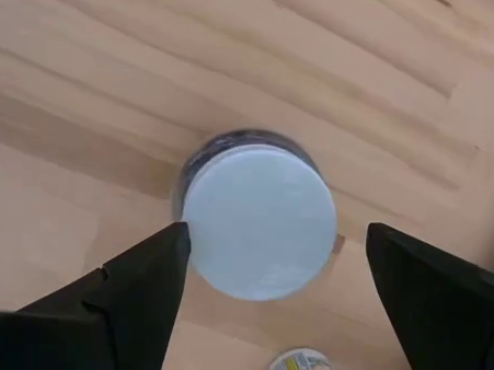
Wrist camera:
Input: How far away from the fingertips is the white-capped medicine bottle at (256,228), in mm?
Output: 10 millimeters
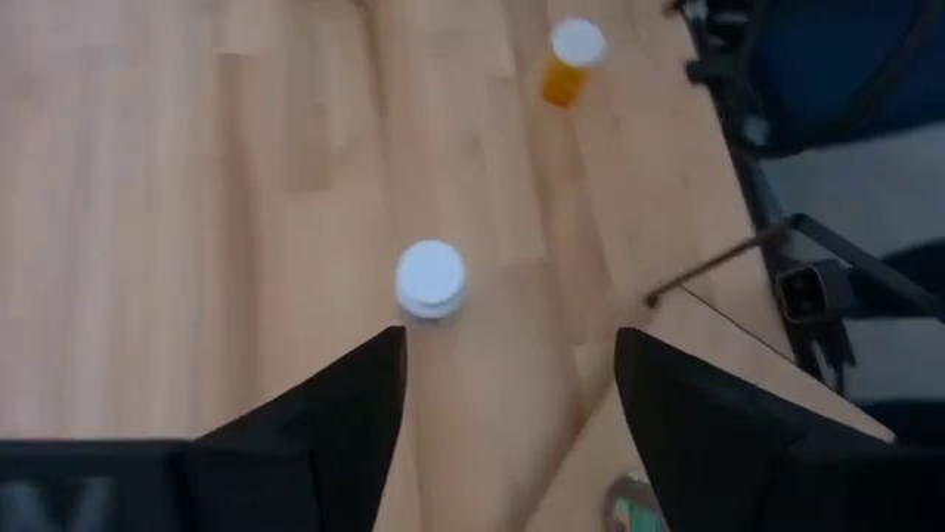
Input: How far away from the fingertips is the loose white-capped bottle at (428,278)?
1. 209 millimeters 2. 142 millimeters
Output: 1
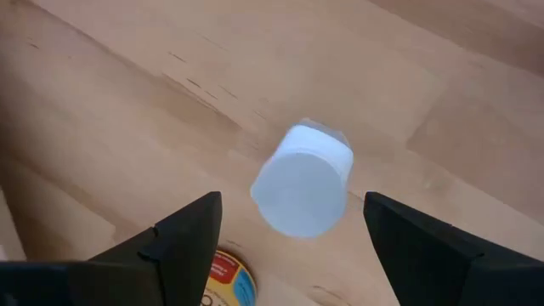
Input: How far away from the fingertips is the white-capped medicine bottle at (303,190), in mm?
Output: 7 millimeters
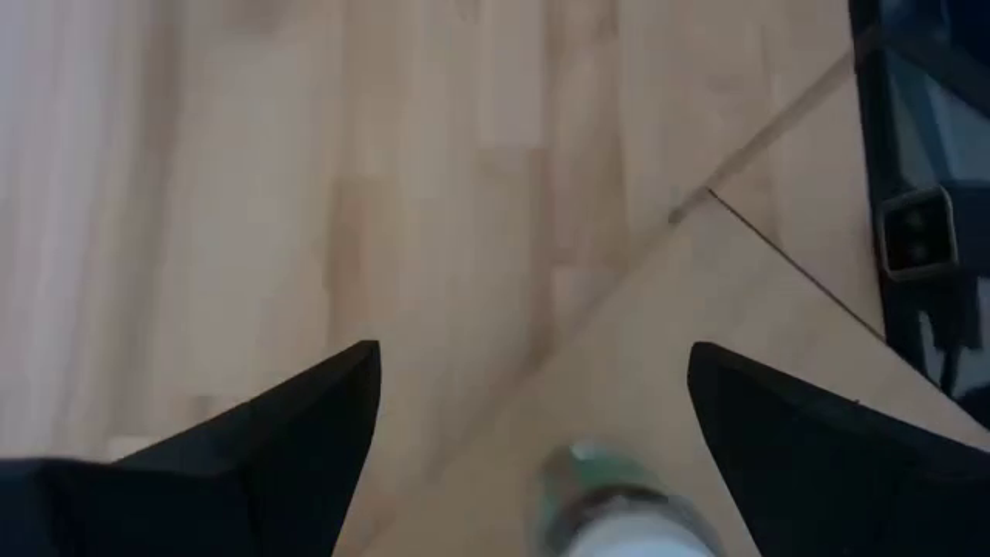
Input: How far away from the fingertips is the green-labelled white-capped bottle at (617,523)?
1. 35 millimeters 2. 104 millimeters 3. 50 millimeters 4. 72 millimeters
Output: 4
